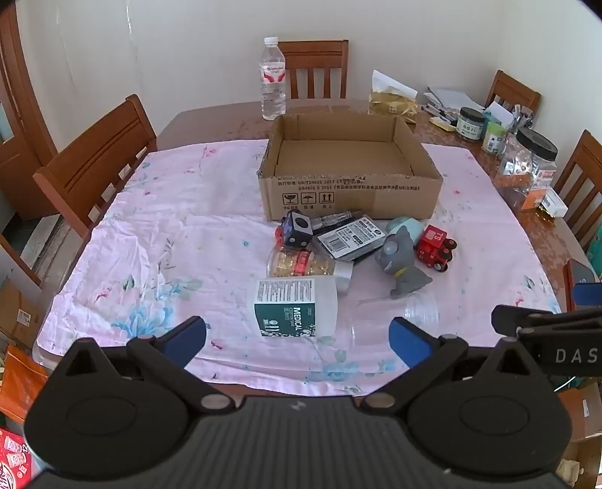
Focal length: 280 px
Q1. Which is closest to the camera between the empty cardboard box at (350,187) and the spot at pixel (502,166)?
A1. empty cardboard box at (350,187)

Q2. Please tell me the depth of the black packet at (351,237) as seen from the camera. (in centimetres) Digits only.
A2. 34.7

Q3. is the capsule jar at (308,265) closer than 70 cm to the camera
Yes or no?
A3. Yes

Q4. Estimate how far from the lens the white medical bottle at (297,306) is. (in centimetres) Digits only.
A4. 24.2

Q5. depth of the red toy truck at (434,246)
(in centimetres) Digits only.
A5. 32.5

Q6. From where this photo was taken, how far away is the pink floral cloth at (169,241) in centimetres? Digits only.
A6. 37.7

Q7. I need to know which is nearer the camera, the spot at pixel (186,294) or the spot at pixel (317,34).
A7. spot at pixel (186,294)

